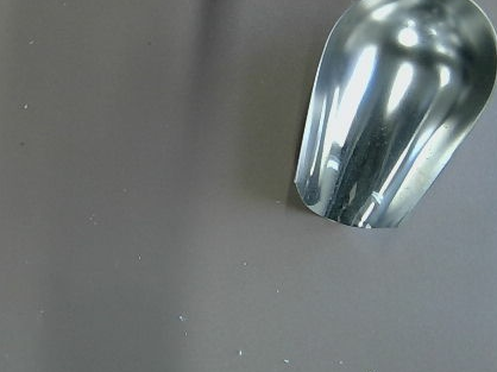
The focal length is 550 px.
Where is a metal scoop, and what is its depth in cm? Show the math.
Position in the image: (407, 67)
Endpoints: (337, 20), (495, 72)
Size in the image = √((495 - 337)² + (72 - 20)²) = 166 px
Real size ≈ 9.1 cm
Distance = focal length × real size / size in the image = 550 × 9.1 / 166 = 30.2 cm
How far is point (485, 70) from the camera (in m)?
0.305
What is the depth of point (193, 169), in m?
0.351
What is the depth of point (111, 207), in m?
0.353
